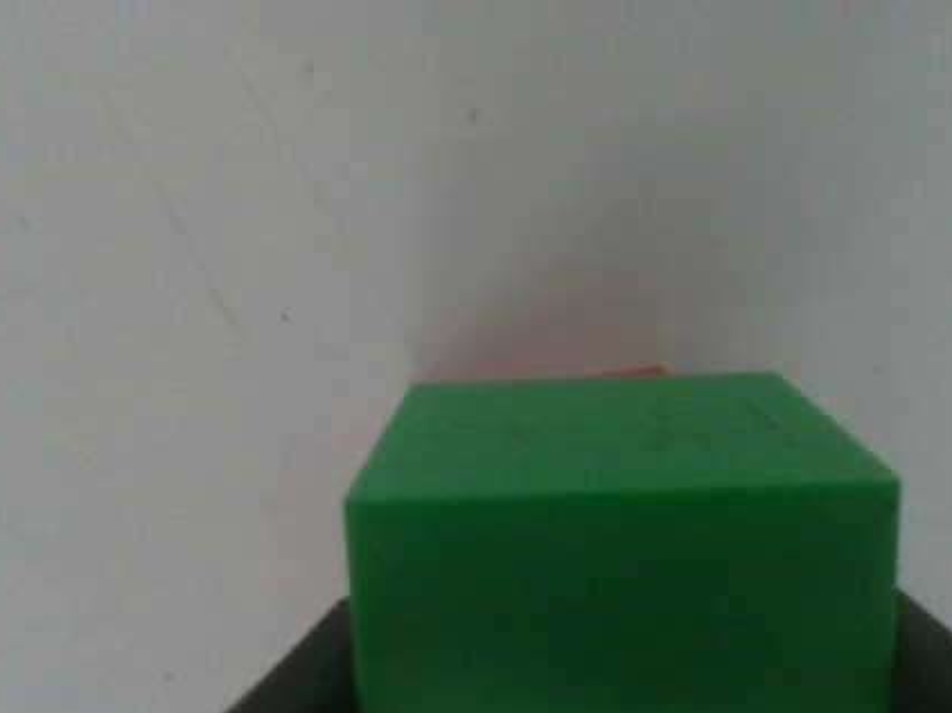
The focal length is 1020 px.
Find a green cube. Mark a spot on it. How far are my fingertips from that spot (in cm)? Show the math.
Where the fingertips would meet: pixel (627, 656), depth ≈ 11.9 cm
Green cube: pixel (621, 533), depth ≈ 10.0 cm
Ahead = object depth − fingertip depth = 10.0 − 11.9 = -1.9 cm
Right of the fingertips ≈ -0.1 cm
Down from the fingertips ≈ -1.7 cm
Straight-line distance = √(ahead² + right² + down²) = √((-1.9)² + (-0.1)² + (-1.7)²) = 2.6 cm
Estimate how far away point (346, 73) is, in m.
0.181
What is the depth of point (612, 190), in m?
0.188
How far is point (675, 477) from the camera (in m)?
0.107
